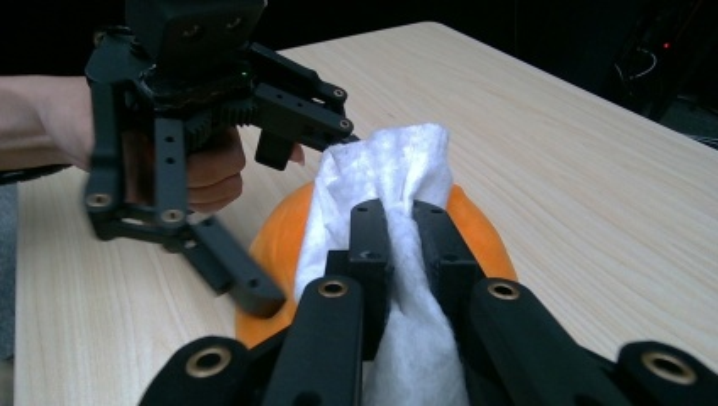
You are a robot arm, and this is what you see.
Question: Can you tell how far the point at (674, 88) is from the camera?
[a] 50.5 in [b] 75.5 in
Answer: [a]

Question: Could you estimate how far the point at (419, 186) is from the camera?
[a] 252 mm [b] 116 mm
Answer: [b]

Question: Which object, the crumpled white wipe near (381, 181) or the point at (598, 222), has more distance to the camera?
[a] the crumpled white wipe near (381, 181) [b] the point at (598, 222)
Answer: [b]

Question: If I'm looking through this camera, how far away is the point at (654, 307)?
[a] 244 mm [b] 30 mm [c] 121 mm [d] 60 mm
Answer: [a]

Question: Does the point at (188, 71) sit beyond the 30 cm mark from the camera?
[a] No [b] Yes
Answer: [a]

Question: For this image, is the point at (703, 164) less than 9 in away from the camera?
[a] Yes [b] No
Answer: [b]

